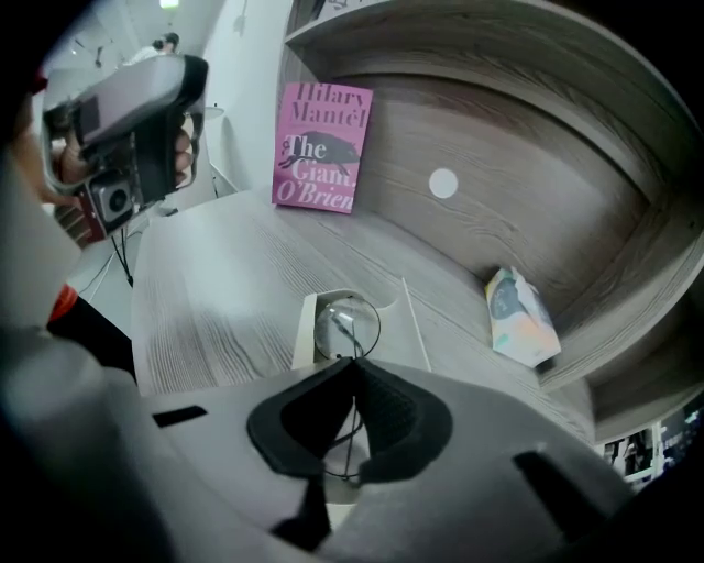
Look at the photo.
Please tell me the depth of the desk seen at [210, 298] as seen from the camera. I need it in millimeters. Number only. 153
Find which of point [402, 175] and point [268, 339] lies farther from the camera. point [402, 175]
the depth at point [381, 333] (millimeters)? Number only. 164
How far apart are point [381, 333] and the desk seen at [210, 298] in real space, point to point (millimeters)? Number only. 193
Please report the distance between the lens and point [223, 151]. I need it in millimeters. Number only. 1046
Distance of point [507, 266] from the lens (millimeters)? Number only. 216
